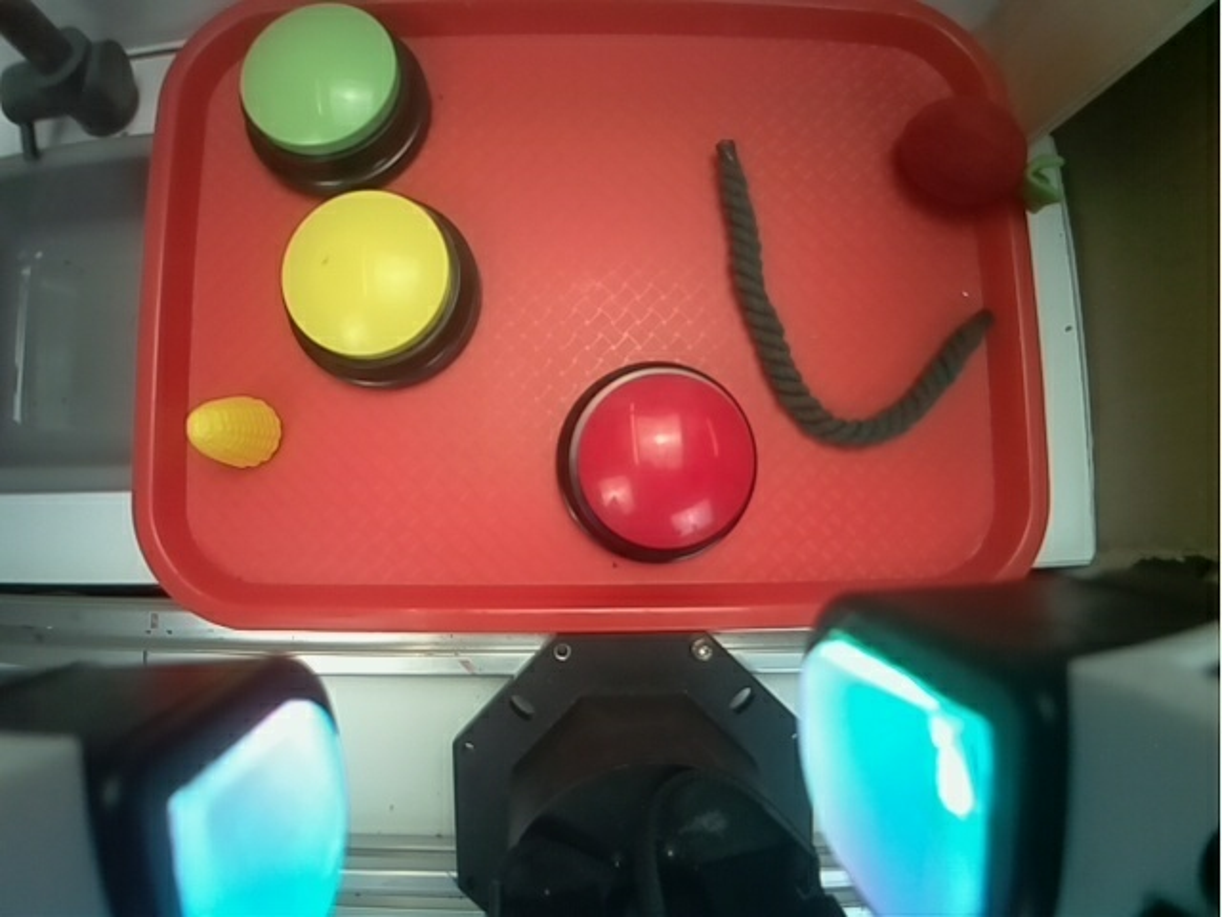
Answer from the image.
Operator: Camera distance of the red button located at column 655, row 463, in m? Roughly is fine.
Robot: 0.25 metres
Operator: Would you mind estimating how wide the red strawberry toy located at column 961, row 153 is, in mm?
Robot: 57 millimetres
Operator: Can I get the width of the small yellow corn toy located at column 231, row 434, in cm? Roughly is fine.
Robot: 4 centimetres
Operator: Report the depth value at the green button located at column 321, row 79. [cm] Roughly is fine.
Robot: 26 centimetres
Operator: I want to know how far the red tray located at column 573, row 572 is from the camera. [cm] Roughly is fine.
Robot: 28 centimetres
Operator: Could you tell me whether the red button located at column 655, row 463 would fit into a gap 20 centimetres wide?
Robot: Yes
